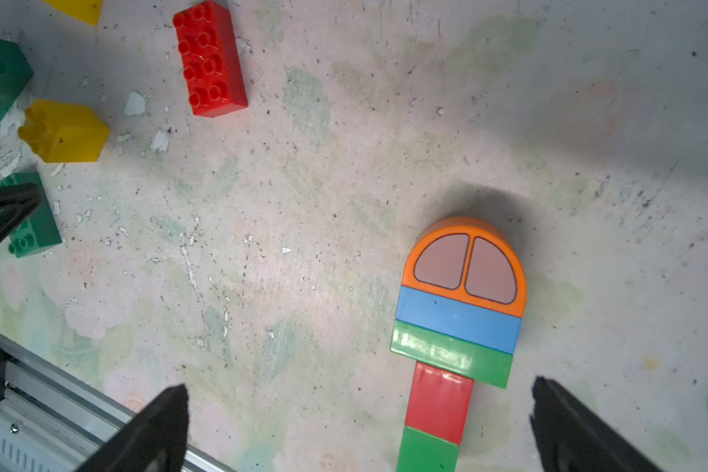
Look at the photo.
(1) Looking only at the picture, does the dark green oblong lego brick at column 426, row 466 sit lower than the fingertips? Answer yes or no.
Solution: Yes.
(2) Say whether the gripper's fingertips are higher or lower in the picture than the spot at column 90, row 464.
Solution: Higher.
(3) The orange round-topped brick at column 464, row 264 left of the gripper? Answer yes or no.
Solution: No.
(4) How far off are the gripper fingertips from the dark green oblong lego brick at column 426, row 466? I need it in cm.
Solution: 15.1 centimetres.
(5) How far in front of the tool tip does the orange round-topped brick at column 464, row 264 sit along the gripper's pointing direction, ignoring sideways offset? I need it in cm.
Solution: 9.0 centimetres.
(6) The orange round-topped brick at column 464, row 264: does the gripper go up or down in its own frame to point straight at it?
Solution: Down.
